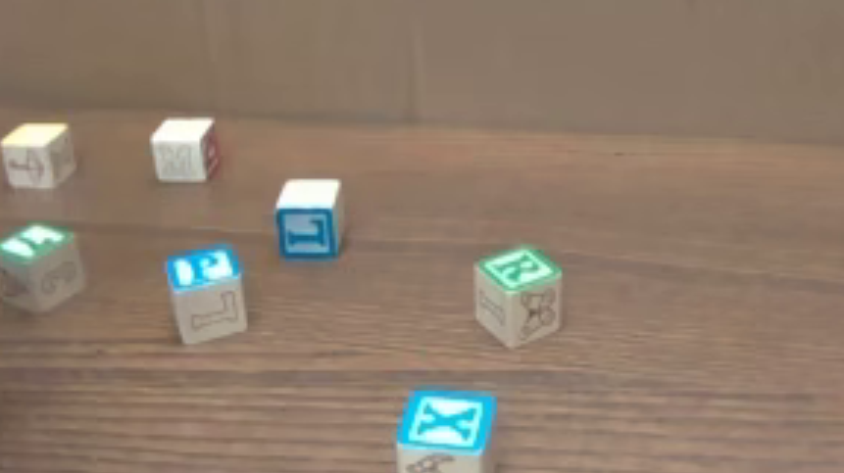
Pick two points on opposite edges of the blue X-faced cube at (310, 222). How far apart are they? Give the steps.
True size ≈ 3.9 cm
Opposite edges: (310, 180), (310, 257)
Size in pixels = 257 - 180 = 77 px
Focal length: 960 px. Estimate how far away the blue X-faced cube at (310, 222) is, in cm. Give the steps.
Depth = focal length * true size / size in pixels = 960 * 3.9 / 77 = 48.6 cm
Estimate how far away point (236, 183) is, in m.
0.58
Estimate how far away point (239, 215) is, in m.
0.54
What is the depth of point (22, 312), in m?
0.46
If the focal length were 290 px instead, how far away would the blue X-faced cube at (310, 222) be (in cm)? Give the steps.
Depth = focal length * true size / size in pixels = 290 * 3.9 / 77 = 14.7 cm
